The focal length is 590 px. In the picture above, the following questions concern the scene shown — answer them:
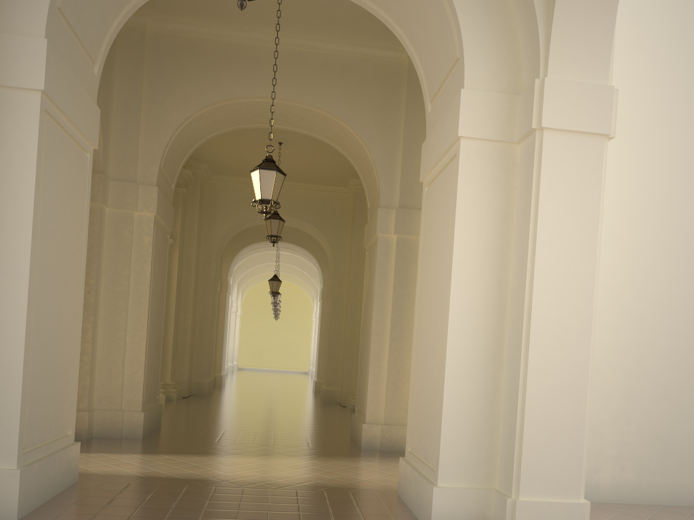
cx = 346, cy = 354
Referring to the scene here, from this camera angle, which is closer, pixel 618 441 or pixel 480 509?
pixel 480 509

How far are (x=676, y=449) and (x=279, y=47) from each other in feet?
27.3

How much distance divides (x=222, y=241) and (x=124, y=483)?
12958 mm

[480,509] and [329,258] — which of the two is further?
[329,258]

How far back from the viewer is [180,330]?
16.8m

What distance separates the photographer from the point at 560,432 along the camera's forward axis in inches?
199

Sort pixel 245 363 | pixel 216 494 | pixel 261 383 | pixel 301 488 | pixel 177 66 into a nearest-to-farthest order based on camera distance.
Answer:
pixel 216 494
pixel 301 488
pixel 177 66
pixel 261 383
pixel 245 363

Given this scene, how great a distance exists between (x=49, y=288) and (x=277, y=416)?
859 centimetres

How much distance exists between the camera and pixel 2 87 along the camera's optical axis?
490 cm

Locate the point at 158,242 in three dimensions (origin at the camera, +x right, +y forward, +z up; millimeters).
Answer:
(-3131, 9881, 1864)

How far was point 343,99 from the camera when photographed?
9730 millimetres

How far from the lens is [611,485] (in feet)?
23.1

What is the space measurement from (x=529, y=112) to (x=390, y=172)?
16.1 feet

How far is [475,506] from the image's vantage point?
5341mm

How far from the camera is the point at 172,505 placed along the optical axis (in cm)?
568

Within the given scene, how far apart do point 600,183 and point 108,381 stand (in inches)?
294

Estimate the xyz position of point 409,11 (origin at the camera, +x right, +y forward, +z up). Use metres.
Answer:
(0.64, 6.14, 3.55)

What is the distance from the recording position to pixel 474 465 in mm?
5390

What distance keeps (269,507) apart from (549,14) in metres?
5.11

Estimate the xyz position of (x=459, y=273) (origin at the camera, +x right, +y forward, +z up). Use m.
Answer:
(1.01, 5.36, 0.74)

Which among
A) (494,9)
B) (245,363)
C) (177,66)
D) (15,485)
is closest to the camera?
(15,485)

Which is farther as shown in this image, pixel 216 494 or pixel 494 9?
pixel 216 494

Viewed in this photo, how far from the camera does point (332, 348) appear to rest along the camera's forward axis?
18.3 meters
